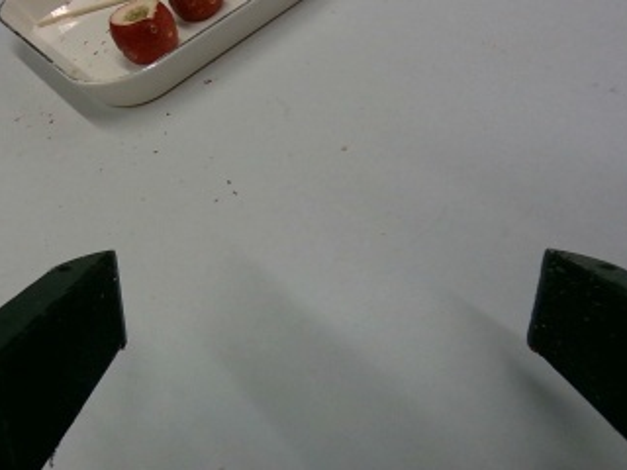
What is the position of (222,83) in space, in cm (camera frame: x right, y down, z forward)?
(-4.2, -6.9, 19.1)

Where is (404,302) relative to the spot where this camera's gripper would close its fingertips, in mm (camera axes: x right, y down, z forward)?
(24, 13, 9)

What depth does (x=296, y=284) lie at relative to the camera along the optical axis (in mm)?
129

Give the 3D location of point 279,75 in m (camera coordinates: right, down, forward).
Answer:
(-0.016, -0.071, 0.189)

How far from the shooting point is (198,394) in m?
0.114

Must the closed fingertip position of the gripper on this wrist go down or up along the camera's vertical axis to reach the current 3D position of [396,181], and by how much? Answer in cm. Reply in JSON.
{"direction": "up", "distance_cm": 2.5}

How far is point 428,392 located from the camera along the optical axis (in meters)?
0.107

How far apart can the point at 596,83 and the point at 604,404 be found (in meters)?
0.130

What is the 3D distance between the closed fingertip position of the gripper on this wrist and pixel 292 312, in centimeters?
2.1

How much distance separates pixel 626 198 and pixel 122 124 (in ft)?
0.623

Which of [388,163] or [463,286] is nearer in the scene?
[463,286]

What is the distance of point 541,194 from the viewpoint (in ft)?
0.446

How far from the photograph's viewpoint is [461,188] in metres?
0.141

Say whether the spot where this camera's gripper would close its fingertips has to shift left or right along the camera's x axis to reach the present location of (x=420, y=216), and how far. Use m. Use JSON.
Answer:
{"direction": "right", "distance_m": 0.032}

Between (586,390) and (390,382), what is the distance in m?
0.044

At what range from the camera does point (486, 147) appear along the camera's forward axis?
15.0 centimetres

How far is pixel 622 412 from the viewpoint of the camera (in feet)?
0.239

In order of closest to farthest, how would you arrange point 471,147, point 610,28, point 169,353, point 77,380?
point 77,380
point 169,353
point 471,147
point 610,28

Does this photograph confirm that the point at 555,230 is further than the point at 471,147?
No

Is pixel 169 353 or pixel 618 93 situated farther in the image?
pixel 618 93

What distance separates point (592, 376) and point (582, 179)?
0.266ft

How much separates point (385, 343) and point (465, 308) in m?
0.024

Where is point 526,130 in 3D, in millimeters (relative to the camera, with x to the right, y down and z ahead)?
(73, -36, 152)

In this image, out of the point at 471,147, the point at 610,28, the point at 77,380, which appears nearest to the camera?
the point at 77,380

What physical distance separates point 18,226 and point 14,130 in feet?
0.216

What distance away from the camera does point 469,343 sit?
0.371 ft

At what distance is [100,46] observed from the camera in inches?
8.67
